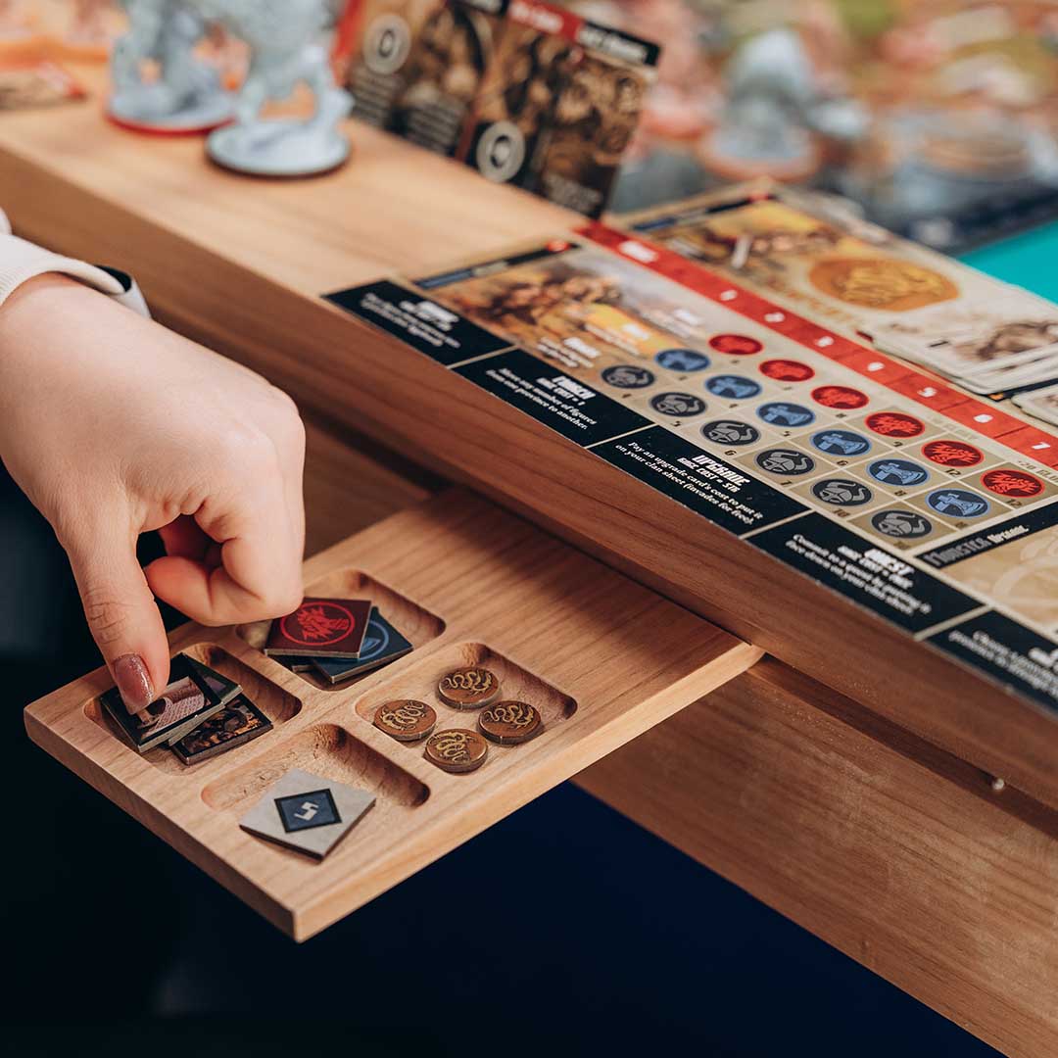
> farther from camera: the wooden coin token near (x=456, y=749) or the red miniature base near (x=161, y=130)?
red miniature base
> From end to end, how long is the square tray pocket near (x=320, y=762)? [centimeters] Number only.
6.5
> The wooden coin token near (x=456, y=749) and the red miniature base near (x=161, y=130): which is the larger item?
red miniature base
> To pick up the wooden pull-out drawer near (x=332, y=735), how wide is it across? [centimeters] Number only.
9.8
